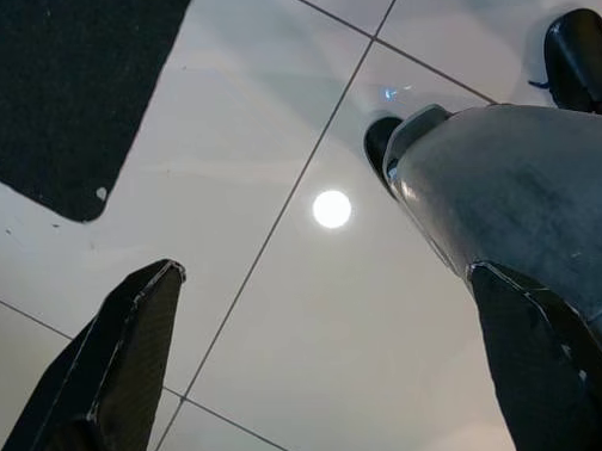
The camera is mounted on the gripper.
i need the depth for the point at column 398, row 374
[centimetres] 71
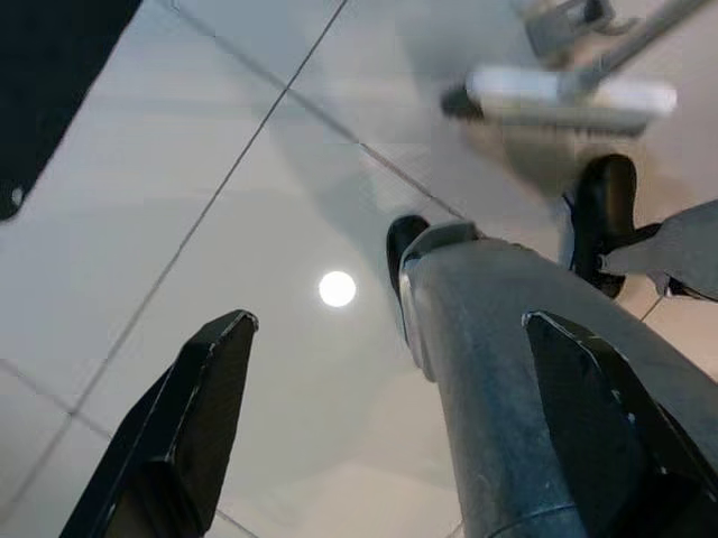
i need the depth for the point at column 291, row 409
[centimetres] 68
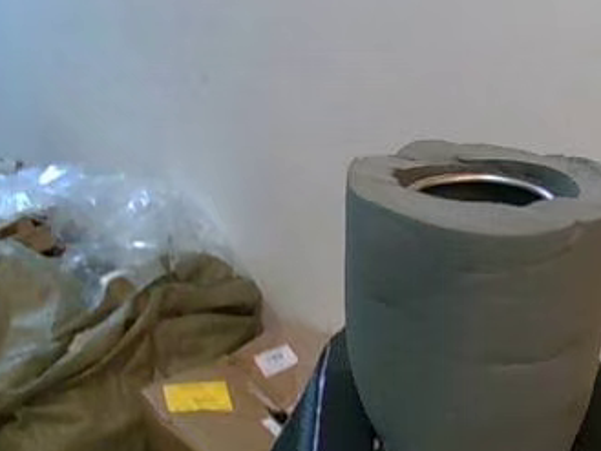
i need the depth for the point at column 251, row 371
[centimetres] 118
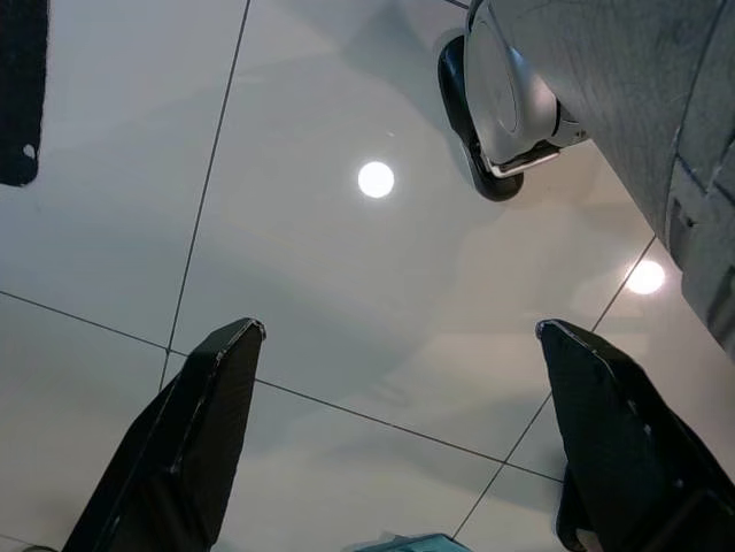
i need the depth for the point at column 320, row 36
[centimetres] 56
